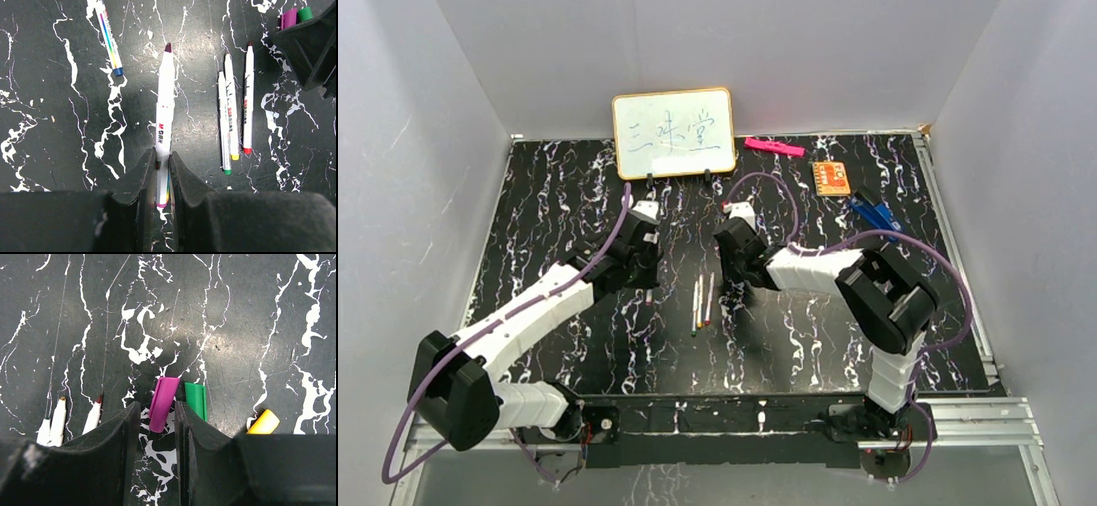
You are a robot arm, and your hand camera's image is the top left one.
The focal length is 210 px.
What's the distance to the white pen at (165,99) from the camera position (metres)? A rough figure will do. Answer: ~0.13 metres
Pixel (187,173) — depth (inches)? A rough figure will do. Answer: ~4 inches
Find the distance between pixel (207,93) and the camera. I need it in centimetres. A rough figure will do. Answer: ~25 centimetres
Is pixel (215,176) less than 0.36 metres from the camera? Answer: yes
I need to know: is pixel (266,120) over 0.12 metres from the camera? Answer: yes
